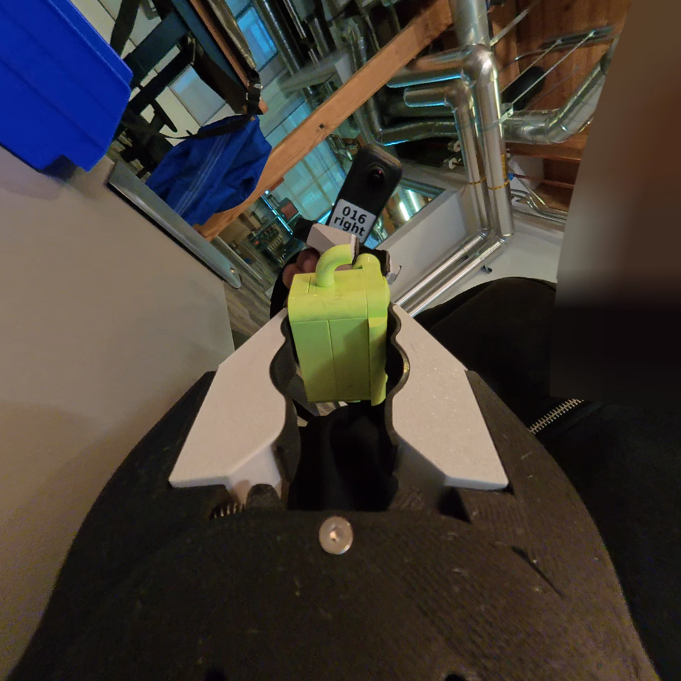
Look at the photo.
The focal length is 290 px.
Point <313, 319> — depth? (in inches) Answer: Its depth is about 5 inches.
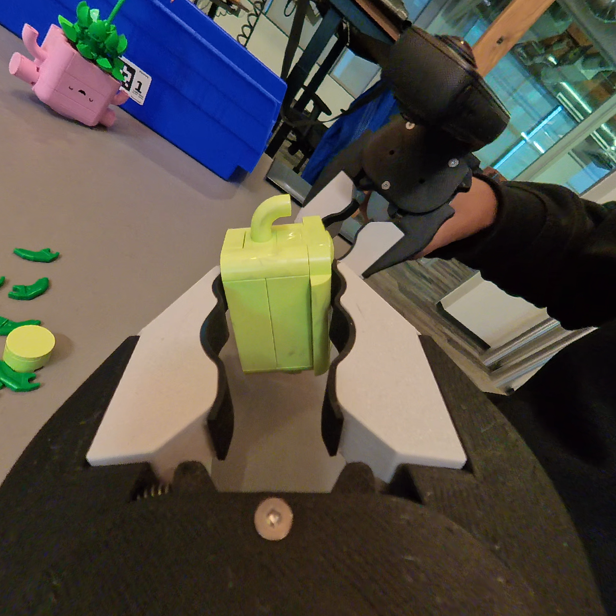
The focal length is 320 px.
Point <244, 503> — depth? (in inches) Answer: Its depth is about 2 inches.
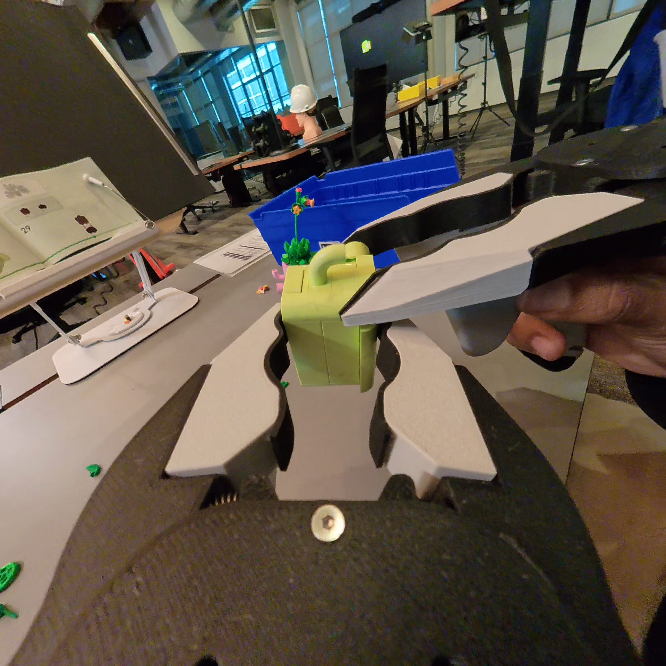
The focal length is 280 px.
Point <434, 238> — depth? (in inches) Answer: Its depth is about 6 inches.
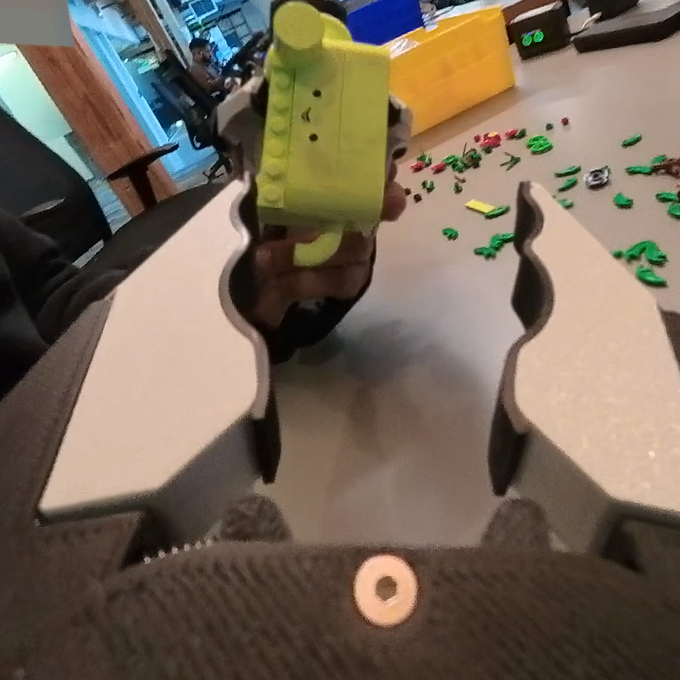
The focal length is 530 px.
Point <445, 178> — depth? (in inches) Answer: Its depth is about 18 inches.
